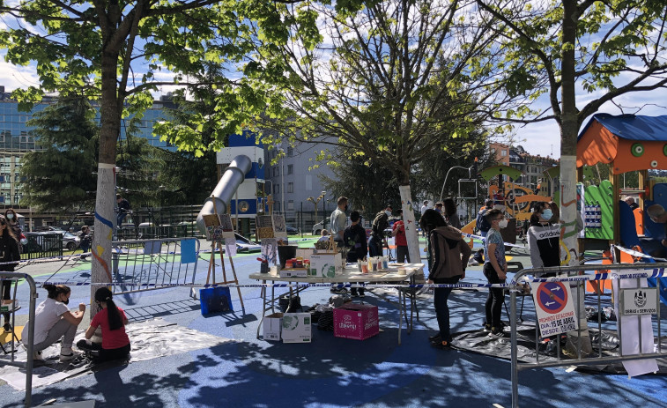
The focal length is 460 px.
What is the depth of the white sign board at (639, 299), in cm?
464.1
